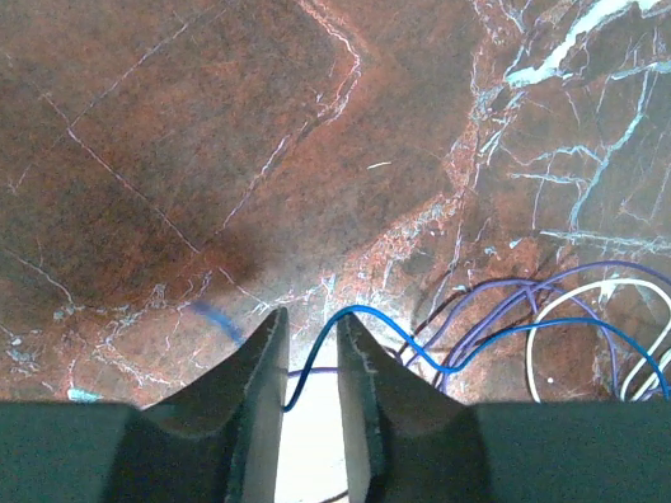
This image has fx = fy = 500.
Question: Could you figure out which of the spot at pixel <155, 8> and the spot at pixel <472, 367> is farther away?
A: the spot at pixel <155, 8>
B: the spot at pixel <472, 367>
Answer: B: the spot at pixel <472, 367>

Question: Which one is closer up, the spot at pixel <553, 47> or the spot at pixel <13, 80>?
A: the spot at pixel <13, 80>
B: the spot at pixel <553, 47>
Answer: A: the spot at pixel <13, 80>

Question: Please verify whether the lens is less than 10 cm from the spot at pixel <277, 74>.
A: No
B: Yes
Answer: A: No

Question: Determine whether the spot at pixel <137, 130> or the spot at pixel <436, 355> is closer to the camera.
A: the spot at pixel <137, 130>
B: the spot at pixel <436, 355>
Answer: A: the spot at pixel <137, 130>

